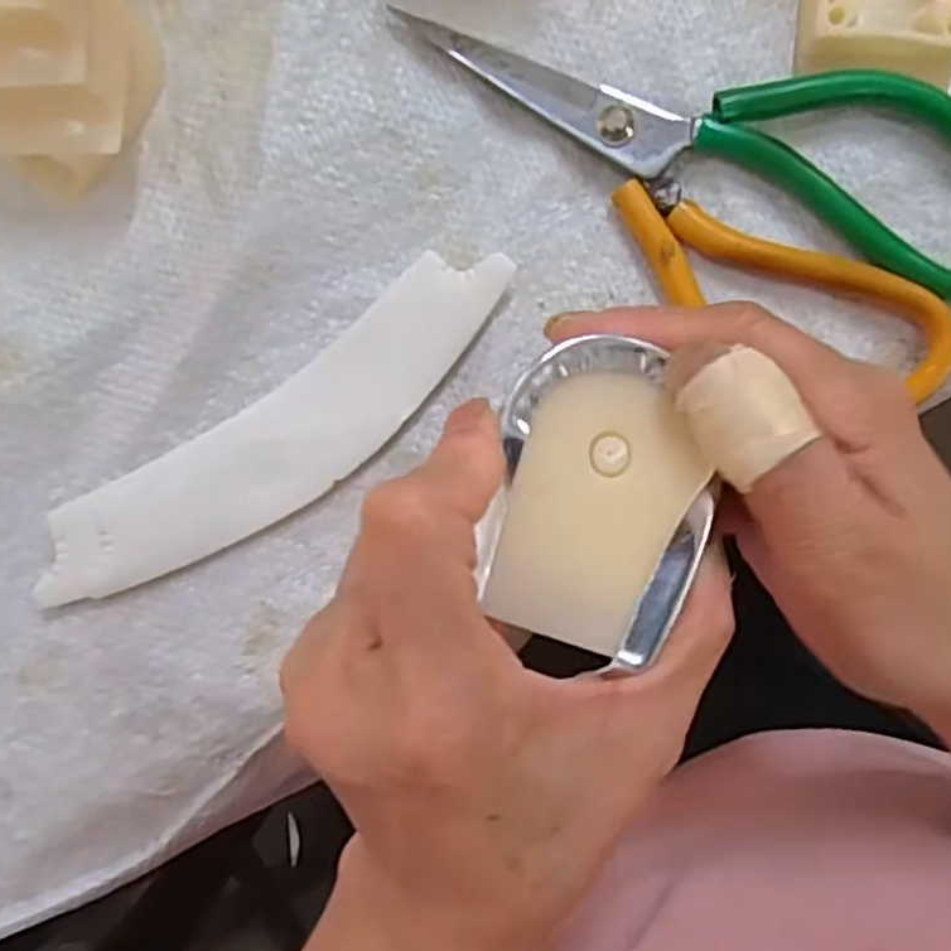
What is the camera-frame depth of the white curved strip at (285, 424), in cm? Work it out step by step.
Edges: (36, 603), (513, 275)
Real span parallel to the image plane ≈ 17.6 cm
Apparent span = √((513 - 36)² + (603 - 275)²) = 579 px
Focal length ≈ 870 px
Depth = focal length · real span / apparent span = 870 · 17.6 / 579 = 26.4 cm
